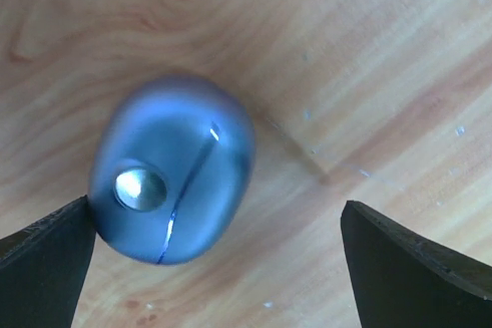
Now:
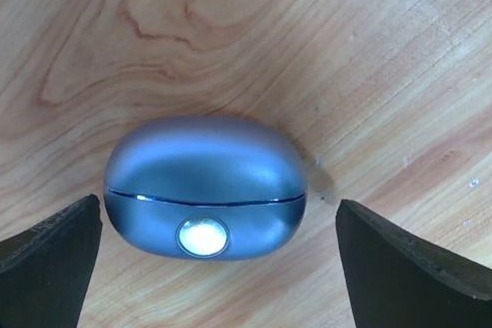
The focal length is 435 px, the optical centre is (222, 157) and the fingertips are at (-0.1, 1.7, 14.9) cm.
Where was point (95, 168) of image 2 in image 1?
[76, 128]
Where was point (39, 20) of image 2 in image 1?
out of view
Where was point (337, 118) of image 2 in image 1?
[326, 67]
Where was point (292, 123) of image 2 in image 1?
[280, 74]
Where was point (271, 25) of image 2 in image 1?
out of view
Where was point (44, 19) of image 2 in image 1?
out of view
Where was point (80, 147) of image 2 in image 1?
[59, 106]
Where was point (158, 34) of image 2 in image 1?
out of view
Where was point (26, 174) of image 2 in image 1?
[1, 137]
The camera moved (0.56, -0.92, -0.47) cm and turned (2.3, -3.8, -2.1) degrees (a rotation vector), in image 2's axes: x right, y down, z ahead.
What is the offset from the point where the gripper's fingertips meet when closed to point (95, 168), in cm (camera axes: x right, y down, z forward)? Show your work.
In image 1: (76, 128)
Lens distortion: small
Corrected for the turn = (76, 128) rotated by (-2.3, 3.8, 2.1) degrees = (109, 141)
Disparity in y = 141 - 168 = -27 px
Pixels from centre = 141 - 157 = -16 px
Depth = (focal length * move down - pixels from centre * move ahead) / disparity = (435 * (-0.92) - (-16) * (-0.47)) / (-27) = (-400.2 - 7.52) / (-27) = -407.72 / (-27) = 15.1 cm
Right of the camera = (x - centre x) * depth / focal length = (95 - 222) * 15.1 / 435 = -4.4 cm
Down from the camera = (y - centre y) * depth / focal length = (168 - 157) * 15.1 / 435 = 0.4 cm
From the fingertips = (right, down, depth) - fingertips = (-4.4, 0.4, 15.1) - (-0.1, 1.7, 14.9) = (-4.3, -1.3, 0.2) cm
Is that point where the fingertips would close? maybe
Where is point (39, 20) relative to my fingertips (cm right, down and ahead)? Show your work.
In image 1: out of view, so can't triangulate
Depth ~ 13.1 cm
Right of the camera = (x - centre x) * depth / focal length = (39 - 222) * 13.1 / 435 = -5.5 cm
Down from the camera = (y - centre y) * depth / focal length = (20 - 157) * 13.1 / 435 = -4.1 cm
From the fingertips = (right, down, depth) - fingertips = (-5.5, -4.1, 13.1) - (-0.1, 1.7, 14.9) = (-5.4, -5.8, -1.8) cm
Is that point where the fingertips would close? no
